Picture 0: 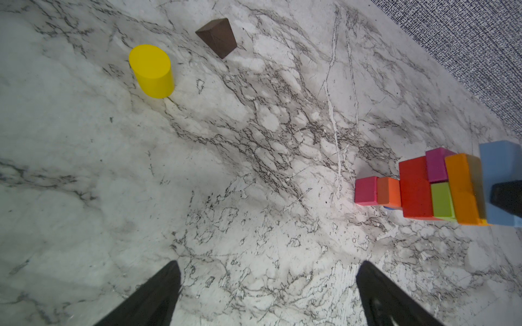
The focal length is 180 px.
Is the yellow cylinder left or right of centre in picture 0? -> Left.
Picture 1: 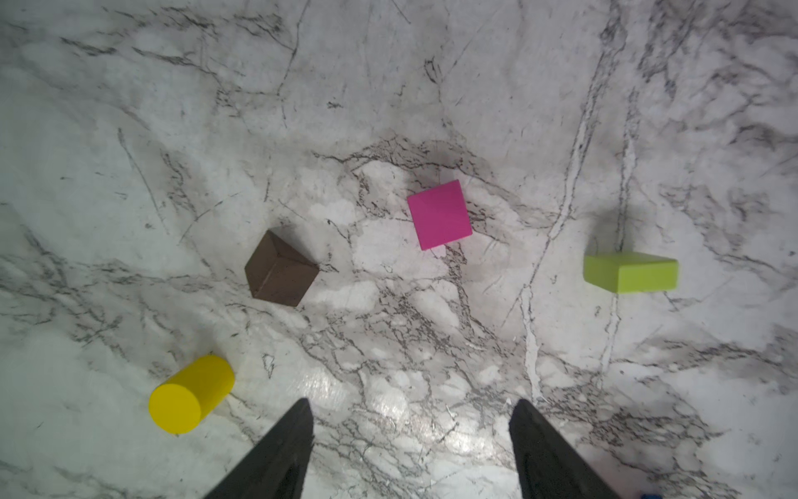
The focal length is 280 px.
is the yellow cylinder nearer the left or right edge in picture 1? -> Left.
